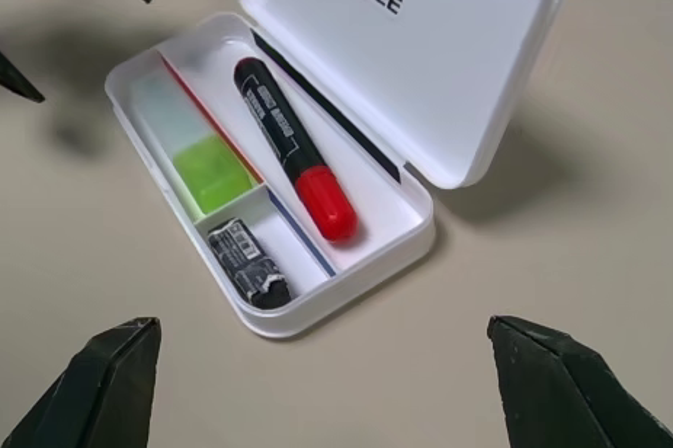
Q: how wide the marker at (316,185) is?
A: 1.6 cm
